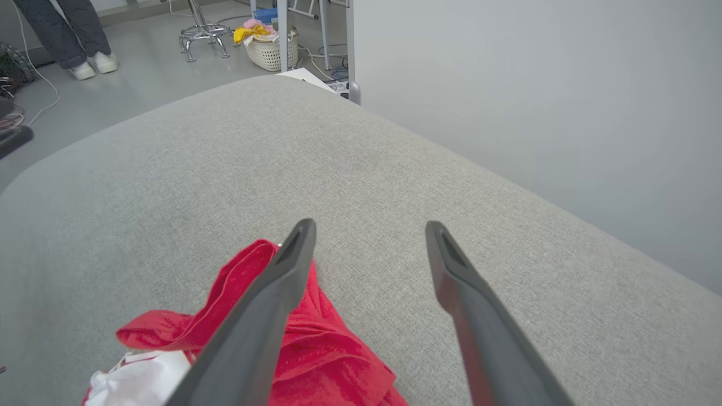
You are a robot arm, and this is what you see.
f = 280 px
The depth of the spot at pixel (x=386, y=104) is 29.4 in.
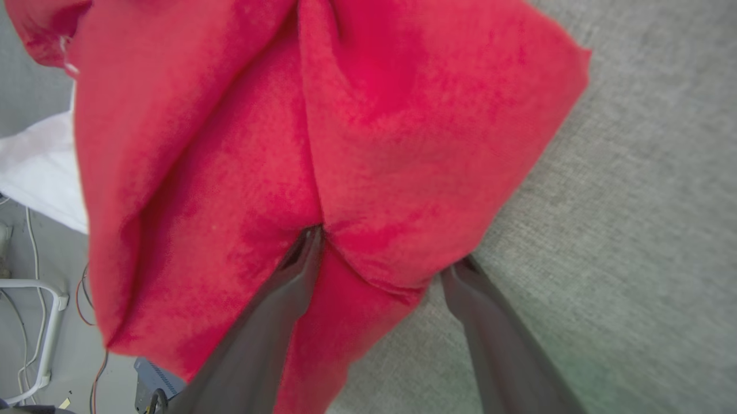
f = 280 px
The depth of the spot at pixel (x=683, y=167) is 2.7 in.
